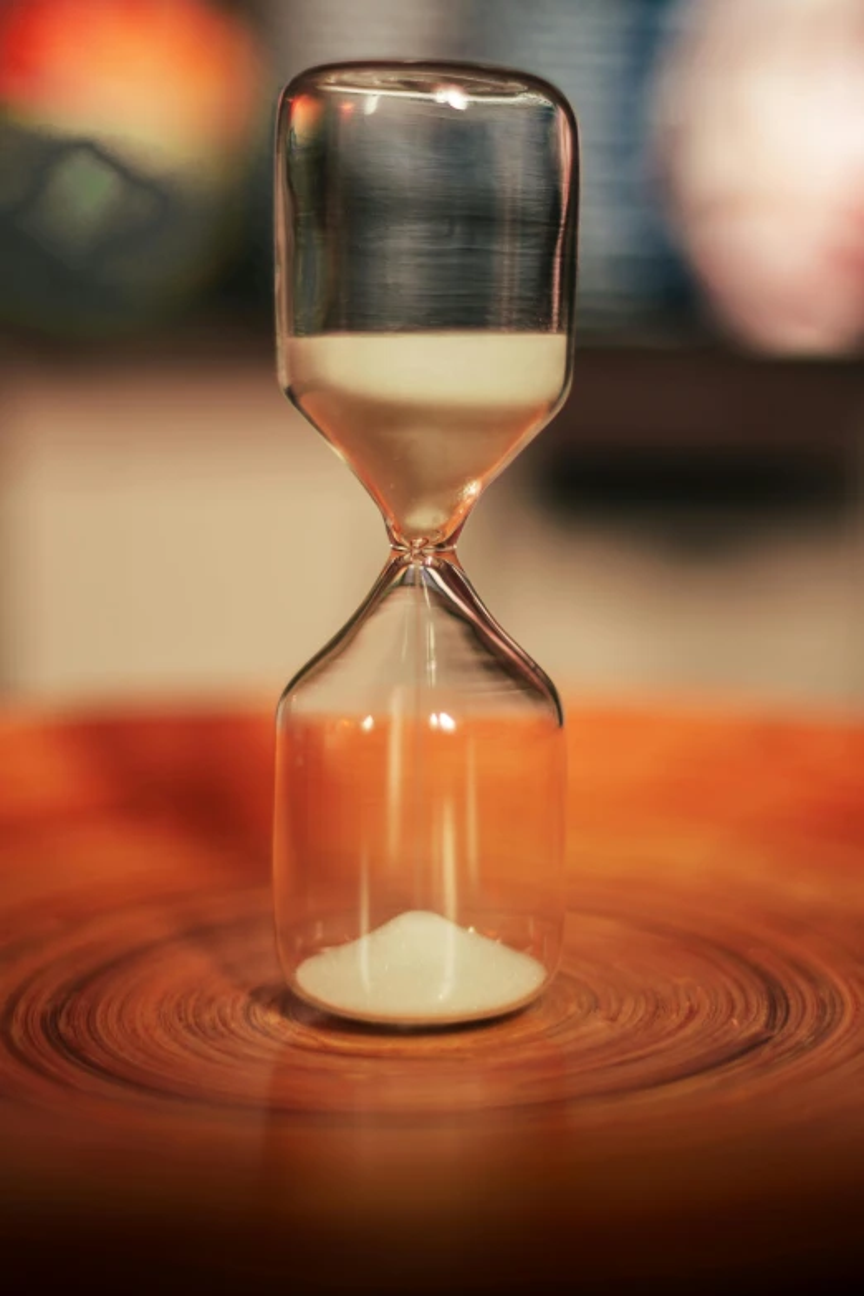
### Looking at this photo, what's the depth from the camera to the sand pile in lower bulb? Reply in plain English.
Maybe 40.7 cm.

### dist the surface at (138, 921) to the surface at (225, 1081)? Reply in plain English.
About 7.9 cm.

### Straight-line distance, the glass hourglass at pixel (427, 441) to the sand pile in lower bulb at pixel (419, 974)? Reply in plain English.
About 7.7 cm.

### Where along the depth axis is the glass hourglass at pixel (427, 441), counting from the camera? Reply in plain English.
Looks like 39.9 cm.

